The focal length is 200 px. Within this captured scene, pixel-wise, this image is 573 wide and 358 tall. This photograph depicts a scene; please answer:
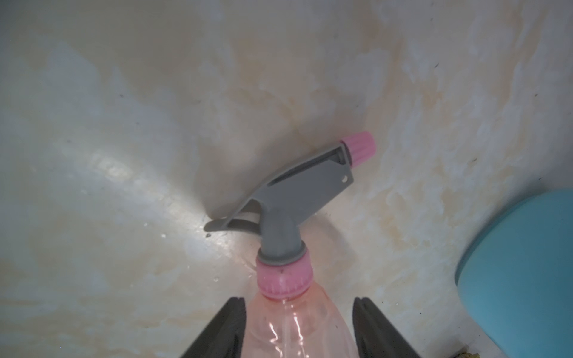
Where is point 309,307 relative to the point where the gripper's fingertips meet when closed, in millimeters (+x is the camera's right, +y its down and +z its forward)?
(8, 8, 10)

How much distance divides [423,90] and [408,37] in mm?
29

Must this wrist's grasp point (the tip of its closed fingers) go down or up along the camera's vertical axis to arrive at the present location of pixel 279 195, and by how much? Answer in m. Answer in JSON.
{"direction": "up", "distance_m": 0.047}

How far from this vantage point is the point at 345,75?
0.313ft

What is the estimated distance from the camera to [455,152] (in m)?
0.143

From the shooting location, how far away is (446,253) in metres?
0.204

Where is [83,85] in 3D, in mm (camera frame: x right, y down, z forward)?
(-73, -34, 69)

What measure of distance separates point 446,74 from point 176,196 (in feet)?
0.514

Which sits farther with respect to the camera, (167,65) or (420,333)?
(420,333)

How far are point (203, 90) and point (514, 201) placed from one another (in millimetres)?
290

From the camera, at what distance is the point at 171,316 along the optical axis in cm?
12.9

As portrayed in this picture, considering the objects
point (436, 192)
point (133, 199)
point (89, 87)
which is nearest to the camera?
point (89, 87)

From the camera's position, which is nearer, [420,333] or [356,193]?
[356,193]

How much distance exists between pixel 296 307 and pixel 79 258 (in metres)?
0.107

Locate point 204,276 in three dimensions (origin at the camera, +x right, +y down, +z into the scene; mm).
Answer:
(-54, 51, 123)

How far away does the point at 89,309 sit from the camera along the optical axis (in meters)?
0.108

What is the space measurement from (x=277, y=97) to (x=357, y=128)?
0.047m

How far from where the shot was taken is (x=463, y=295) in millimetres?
212

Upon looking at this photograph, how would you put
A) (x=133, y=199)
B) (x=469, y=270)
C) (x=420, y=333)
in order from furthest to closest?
(x=420, y=333), (x=469, y=270), (x=133, y=199)

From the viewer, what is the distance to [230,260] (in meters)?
0.124

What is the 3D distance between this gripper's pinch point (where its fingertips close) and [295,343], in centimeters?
2.1

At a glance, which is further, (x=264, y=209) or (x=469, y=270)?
(x=469, y=270)

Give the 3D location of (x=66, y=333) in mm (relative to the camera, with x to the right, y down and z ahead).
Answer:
(-125, 75, 110)

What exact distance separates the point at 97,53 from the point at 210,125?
40mm

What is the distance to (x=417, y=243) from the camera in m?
0.179

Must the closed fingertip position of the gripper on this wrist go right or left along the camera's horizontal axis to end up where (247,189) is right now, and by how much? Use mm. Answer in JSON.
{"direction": "left", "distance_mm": 24}

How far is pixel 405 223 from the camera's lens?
161 millimetres
